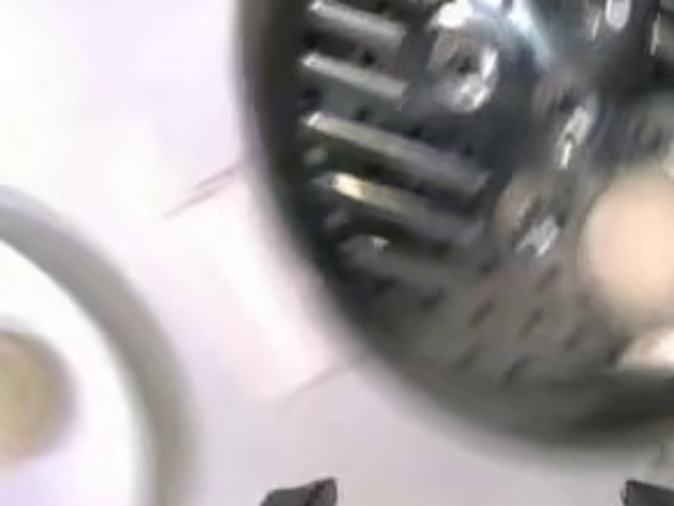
Range to the spot at pixel (252, 343)? [millimetres] Roughly is fine. Answer: 488 mm
From the camera, how far is the spot at pixel (158, 56)? [millimetres] Roughly is fine. Answer: 480 mm
Under 300 mm from the camera, the spot at pixel (42, 162)? Return a boolean. Answer: false
Estimate, in the real 3D scene, the distance from the spot at pixel (116, 426) to the spot at pixel (47, 86). [millimetres] Roughly is fine. Answer: 202 mm
